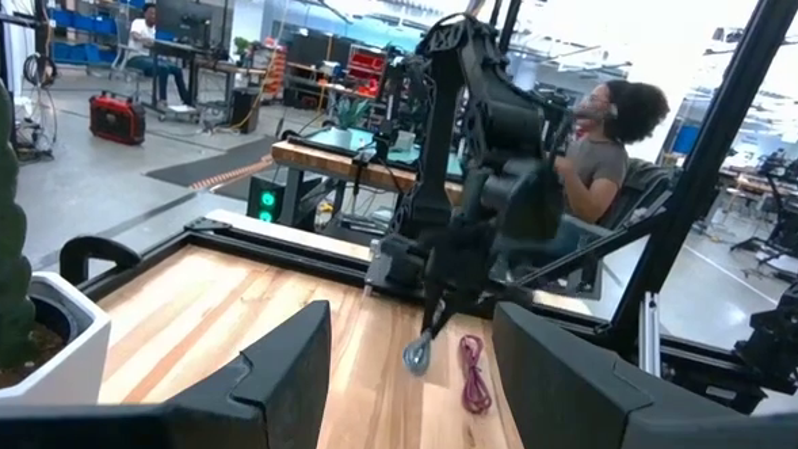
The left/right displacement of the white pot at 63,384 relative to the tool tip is 20.0 cm left.
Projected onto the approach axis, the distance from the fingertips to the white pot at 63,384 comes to 11.7 cm.
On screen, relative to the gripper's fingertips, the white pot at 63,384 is lower.
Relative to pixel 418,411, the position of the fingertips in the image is higher.
